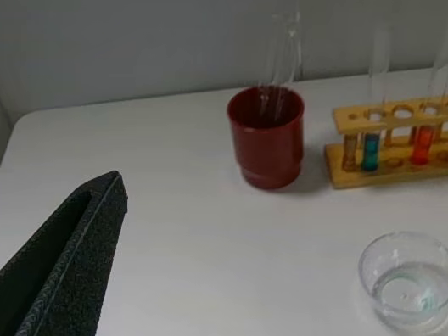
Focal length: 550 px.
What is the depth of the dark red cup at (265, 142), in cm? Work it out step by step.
Actual size ≈ 11.1 cm
Edge pixels: (265, 86), (265, 188)
Size in the image = 188 − 86 = 102 px
Depth = focal length × actual size / size in the image = 550 × 11.1 / 102 = 59.9 cm
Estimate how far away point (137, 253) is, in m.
0.55
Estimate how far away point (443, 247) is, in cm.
52.4
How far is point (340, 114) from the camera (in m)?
0.56
